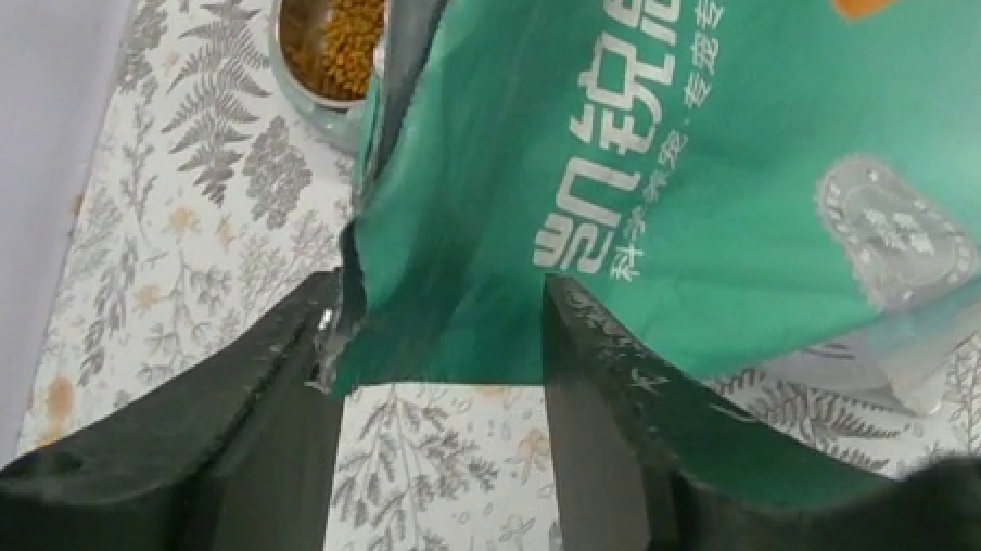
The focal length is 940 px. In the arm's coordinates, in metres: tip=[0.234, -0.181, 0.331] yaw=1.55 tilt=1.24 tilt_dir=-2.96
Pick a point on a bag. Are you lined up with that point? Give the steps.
Bag: pixel (747, 116)
Spot straight below the gripper: (442, 296)
Error right in the picture ~ 0.040 m
Error up in the picture ~ 0.039 m
Picture right, in the arm's axes = (cos(yaw), sin(yaw)) = (cos(1.55), sin(1.55)) = (0.021, 1.000)
Picture up, in the arm's axes = (-sin(yaw), cos(yaw)) = (-1.000, 0.021)
Move = error right * picture right + error up * picture up = 0.040 * (0.021, 1.000) + 0.039 * (-1.000, 0.021) = (-0.038, 0.041) m
Target = tip + move = (0.234, -0.181) + (-0.038, 0.041) = (0.196, -0.140) m
Length of the move = sqrt((-0.038)**2 + 0.041**2) = 0.056 m
Lined up (within 0.02 m)? 0.056 >= 0.02, so no
